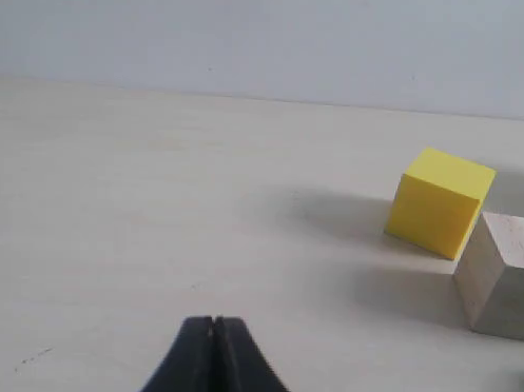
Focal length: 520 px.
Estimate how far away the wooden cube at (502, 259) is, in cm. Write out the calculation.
Real span ≈ 8.5 cm
Edge pixels: (502, 214), (502, 336)
Span in pixels = 336 − 214 = 122 px
Distance from the camera = focal length × real span ÷ span in pixels = 520 × 8.5 ÷ 122 = 36.2 cm
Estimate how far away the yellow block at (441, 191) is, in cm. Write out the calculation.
Real span ≈ 8.2 cm
Edge pixels: (418, 246), (456, 157)
Span in pixels = √((456 − 418)² + (246 − 157)²) = 97 px
Distance from the camera = focal length × real span ÷ span in pixels = 520 × 8.2 ÷ 97 = 44.0 cm
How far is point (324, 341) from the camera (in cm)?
34.5
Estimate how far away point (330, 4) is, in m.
0.593
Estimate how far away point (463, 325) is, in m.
0.367
